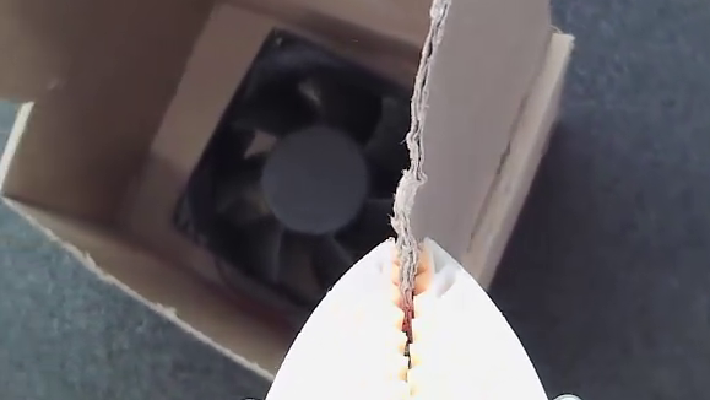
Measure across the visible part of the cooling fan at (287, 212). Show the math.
True size ~ 9.8 cm
Edge pixels: (245, 291), (364, 68)
Apparent size = sqrt((364 - 245)**2 + (291 - 68)**2) = 253 px
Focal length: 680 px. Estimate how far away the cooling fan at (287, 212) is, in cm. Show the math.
Distance = focal length * true size / apparent size = 680 * 9.8 / 253 = 26.3 cm
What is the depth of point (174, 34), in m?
0.290
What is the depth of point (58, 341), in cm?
28.9
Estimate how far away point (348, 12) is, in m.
0.258
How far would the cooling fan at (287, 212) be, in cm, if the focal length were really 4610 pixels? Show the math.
Distance = focal length * true size / apparent size = 4610 * 9.8 / 253 = 178.6 cm
